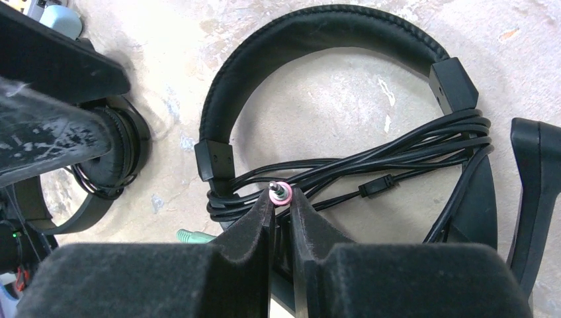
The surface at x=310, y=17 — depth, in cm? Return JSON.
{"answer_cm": 15.3}
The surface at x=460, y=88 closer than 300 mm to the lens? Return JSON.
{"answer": true}
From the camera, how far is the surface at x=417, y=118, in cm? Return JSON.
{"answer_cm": 16.8}
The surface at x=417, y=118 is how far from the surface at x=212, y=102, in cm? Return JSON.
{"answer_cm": 12.5}
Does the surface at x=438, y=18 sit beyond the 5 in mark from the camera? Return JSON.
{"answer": true}
